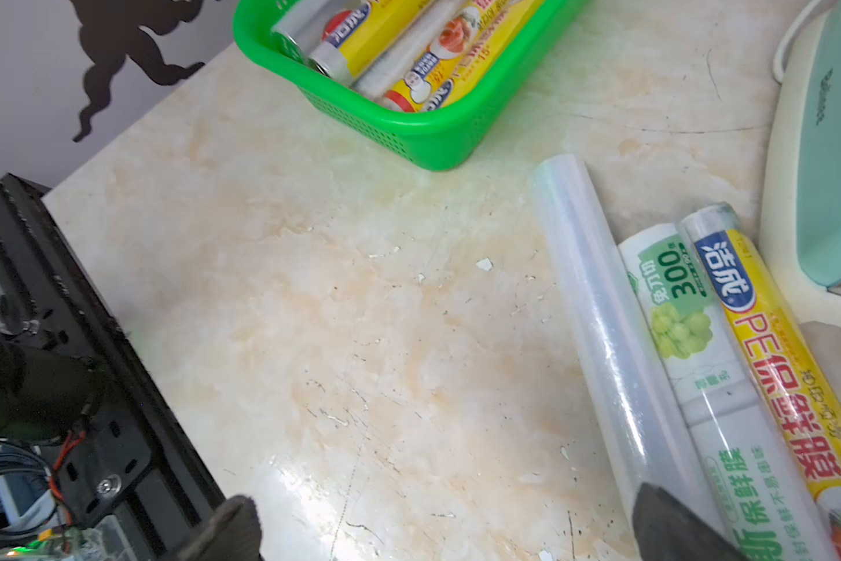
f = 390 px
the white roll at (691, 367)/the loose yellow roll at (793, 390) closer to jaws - the white roll
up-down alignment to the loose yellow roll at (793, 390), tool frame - down: 0.064 m
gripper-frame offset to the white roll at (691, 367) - right: 0.150 m, down: 0.057 m, forward: 0.132 m
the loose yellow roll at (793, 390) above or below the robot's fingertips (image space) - above
